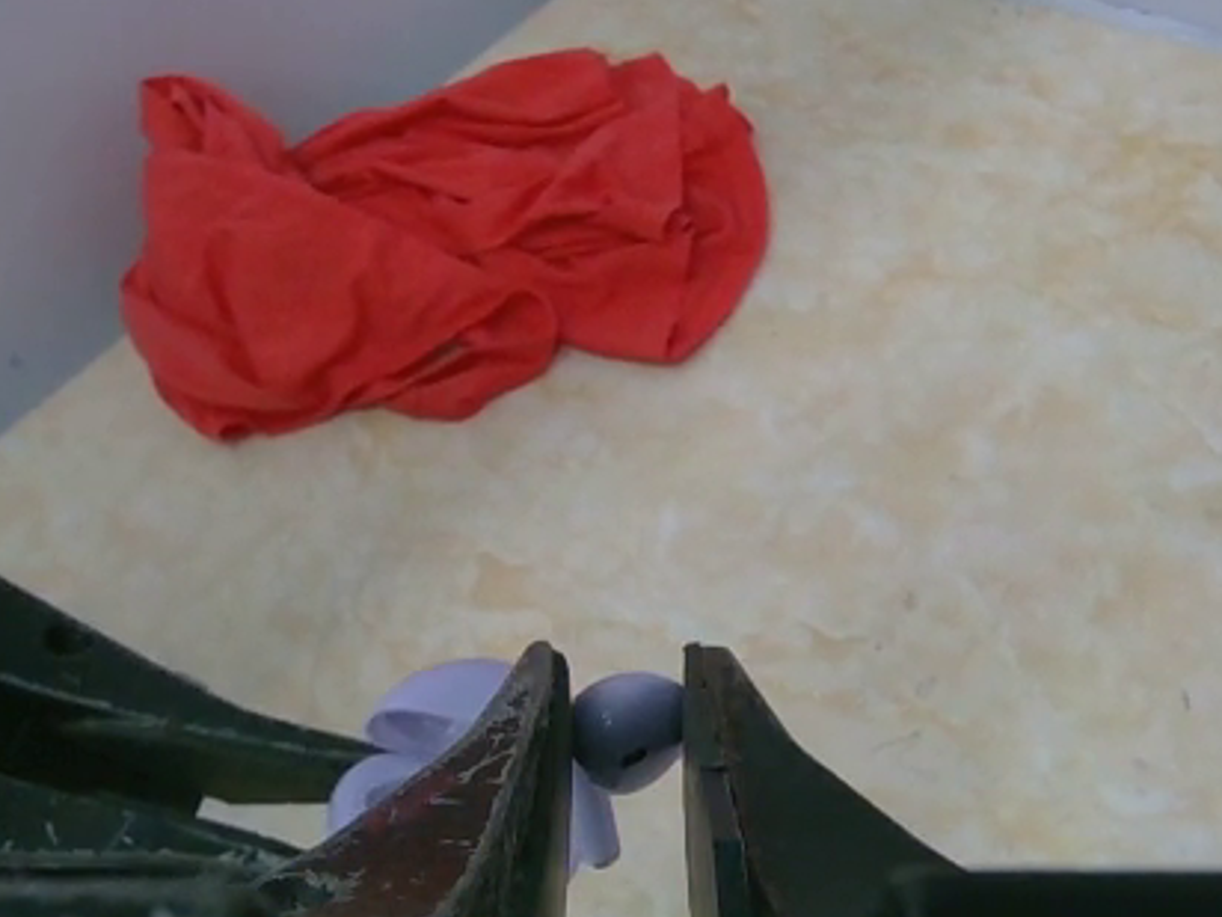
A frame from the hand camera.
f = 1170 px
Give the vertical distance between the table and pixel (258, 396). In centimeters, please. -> 2.9
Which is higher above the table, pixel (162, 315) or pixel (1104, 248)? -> pixel (162, 315)
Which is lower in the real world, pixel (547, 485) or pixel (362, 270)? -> pixel (547, 485)
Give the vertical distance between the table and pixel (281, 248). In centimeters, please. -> 6.8
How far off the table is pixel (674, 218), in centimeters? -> 2.3
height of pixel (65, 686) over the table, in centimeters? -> 23.2
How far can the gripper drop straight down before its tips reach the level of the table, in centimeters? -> 27.6
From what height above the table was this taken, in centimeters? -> 40.5
